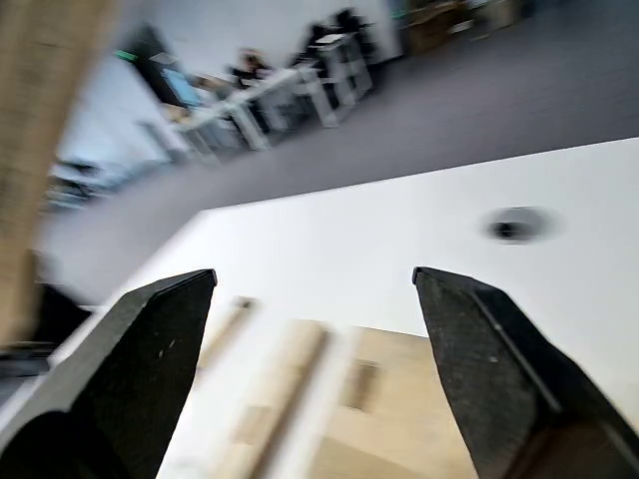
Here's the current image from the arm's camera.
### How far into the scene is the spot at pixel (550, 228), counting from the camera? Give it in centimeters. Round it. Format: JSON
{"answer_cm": 29}

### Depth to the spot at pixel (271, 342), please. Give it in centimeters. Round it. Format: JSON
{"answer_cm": 31}

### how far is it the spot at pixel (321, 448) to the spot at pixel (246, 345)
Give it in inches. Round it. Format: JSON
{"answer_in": 6}

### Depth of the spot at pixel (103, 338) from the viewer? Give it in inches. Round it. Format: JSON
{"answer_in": 2}

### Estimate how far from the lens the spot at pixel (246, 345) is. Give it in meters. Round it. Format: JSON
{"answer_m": 0.33}

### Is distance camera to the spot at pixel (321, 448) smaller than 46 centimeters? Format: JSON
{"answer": true}

